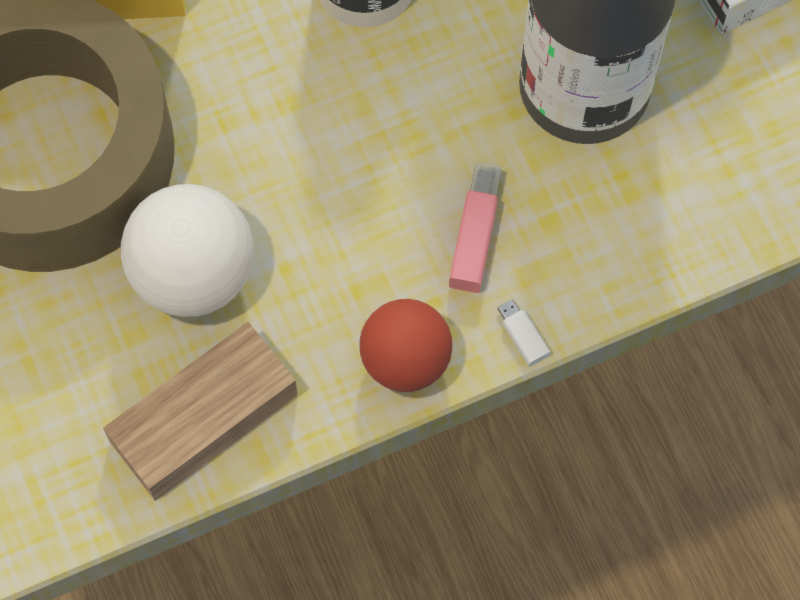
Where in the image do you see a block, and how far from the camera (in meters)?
(201, 411), 0.917 meters

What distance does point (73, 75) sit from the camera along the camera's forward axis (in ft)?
3.243

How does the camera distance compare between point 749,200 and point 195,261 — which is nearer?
point 195,261

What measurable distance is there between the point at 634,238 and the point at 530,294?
0.053 metres

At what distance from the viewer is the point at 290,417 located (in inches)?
36.98

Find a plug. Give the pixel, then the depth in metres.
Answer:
(475,229), 0.952 metres

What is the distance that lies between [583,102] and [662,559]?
2.232ft

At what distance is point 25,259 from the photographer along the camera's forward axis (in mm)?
946

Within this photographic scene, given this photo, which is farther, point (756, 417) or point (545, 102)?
point (756, 417)

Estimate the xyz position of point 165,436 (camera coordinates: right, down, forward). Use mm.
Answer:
(-98, 57, 914)

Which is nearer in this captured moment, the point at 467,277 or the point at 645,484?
the point at 467,277

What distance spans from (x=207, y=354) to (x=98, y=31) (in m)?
0.149

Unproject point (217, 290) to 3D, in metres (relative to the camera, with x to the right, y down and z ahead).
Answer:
(-0.077, -0.004, 0.916)

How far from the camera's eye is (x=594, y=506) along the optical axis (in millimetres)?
1566

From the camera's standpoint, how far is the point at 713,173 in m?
0.976

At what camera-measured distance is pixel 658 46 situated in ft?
2.994

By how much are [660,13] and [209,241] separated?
0.208 m

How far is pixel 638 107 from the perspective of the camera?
0.964 m

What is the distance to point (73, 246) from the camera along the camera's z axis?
3.079ft
